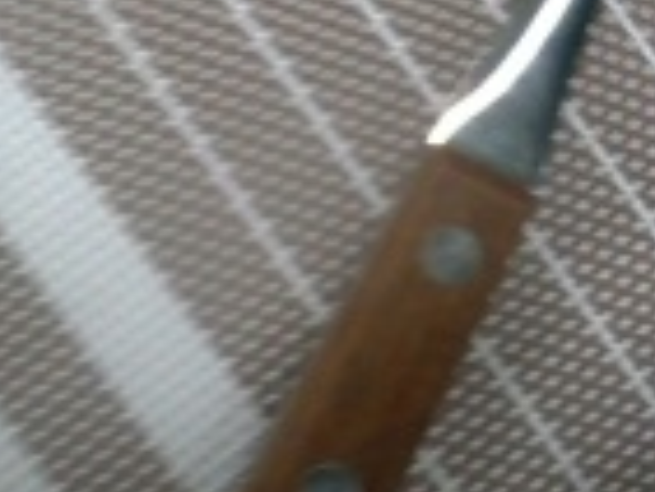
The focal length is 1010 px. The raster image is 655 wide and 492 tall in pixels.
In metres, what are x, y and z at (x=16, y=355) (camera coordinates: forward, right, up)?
(0.108, -0.034, -0.012)

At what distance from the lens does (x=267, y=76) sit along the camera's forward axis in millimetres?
115

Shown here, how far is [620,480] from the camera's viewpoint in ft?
0.382

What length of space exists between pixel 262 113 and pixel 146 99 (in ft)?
0.043

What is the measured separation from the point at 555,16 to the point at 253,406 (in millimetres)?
57

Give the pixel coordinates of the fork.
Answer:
(378, 373)

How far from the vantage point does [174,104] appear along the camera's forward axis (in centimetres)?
11.3

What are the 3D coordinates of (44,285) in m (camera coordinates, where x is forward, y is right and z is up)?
(0.109, -0.031, -0.004)

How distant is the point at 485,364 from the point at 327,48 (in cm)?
4.0

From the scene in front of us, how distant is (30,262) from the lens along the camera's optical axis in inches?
4.29

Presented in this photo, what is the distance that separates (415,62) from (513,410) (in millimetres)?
42

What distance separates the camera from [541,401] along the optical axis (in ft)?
0.381

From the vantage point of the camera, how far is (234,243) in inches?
4.44

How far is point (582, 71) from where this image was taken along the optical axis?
122 mm

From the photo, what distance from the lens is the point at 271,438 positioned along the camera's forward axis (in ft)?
0.348
